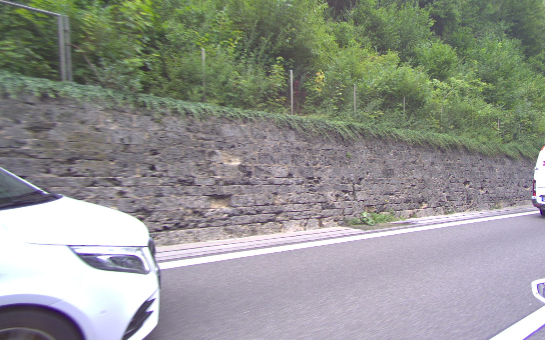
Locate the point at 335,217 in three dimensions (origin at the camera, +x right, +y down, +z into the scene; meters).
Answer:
(1.64, 1.17, 7.55)

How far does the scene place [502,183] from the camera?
13.1 metres

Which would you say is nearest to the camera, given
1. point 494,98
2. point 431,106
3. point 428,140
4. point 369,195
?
point 369,195

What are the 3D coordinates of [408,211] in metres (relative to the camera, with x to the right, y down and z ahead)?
(4.40, 1.24, 9.16)

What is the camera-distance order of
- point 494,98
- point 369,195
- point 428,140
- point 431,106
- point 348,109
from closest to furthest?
point 369,195 → point 348,109 → point 428,140 → point 431,106 → point 494,98

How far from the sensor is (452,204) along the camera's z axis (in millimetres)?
10622

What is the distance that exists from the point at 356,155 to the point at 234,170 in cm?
413

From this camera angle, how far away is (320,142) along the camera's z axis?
8017mm

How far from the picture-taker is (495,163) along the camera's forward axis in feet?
43.6

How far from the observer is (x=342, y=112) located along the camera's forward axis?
8941mm

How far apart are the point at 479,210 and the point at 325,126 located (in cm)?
735

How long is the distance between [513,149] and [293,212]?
14334mm

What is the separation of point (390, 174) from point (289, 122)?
159 inches

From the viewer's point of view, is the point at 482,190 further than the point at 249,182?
Yes

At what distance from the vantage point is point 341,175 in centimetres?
810

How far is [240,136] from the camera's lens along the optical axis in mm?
6721

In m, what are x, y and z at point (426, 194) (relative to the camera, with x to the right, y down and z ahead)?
(5.36, 0.77, 9.89)

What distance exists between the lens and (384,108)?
10.2 m

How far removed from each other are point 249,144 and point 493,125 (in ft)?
46.8

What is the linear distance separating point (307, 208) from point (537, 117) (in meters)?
20.8

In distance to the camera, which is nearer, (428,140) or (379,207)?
(379,207)

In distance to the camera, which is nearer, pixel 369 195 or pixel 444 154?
pixel 369 195

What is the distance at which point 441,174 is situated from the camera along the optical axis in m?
10.7
